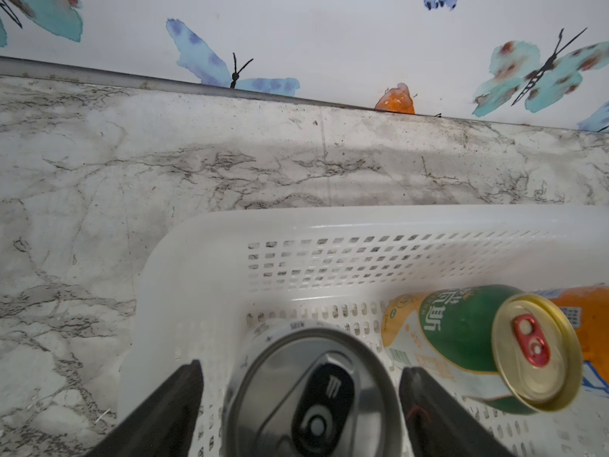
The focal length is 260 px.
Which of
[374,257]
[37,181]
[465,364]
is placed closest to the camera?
[465,364]

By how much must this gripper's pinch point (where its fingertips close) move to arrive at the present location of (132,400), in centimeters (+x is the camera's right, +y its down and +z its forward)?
(-7.0, 1.4, 0.9)

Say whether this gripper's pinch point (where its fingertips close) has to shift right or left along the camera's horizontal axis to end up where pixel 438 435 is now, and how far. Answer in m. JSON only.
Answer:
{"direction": "right", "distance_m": 0.038}

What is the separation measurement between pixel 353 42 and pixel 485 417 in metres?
0.350

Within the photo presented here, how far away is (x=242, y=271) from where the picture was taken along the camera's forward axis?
164 millimetres

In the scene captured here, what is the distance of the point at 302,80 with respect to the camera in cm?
28.5

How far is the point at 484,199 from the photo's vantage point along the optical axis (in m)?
0.313

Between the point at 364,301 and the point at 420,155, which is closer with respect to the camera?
the point at 364,301

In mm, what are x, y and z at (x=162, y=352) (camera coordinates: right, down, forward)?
(-63, 51, 111)

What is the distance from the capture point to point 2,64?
0.240m

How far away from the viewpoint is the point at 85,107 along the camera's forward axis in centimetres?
24.0

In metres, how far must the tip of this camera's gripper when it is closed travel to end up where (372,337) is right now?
0.154

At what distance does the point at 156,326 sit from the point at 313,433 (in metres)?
0.081

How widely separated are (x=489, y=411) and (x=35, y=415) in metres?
0.363

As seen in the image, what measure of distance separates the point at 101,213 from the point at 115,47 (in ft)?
0.503

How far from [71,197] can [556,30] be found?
0.472 m

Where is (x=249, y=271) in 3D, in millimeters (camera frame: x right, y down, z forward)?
(-37, 27, 168)

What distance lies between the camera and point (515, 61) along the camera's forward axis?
11.09 inches

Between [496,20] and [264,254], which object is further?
[496,20]

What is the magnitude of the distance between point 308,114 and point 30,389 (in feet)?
1.058

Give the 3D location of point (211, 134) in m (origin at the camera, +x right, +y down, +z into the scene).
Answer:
(-0.095, -0.089, 0.259)

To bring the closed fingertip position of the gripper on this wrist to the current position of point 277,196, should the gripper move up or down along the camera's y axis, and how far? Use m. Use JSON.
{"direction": "up", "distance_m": 0.082}

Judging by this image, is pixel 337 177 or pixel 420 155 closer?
pixel 337 177

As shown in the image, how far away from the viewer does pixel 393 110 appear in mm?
326

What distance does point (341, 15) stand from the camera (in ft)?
0.767

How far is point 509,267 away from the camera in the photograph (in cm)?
24.3

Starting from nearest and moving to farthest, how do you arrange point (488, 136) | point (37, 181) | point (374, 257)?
point (374, 257), point (37, 181), point (488, 136)
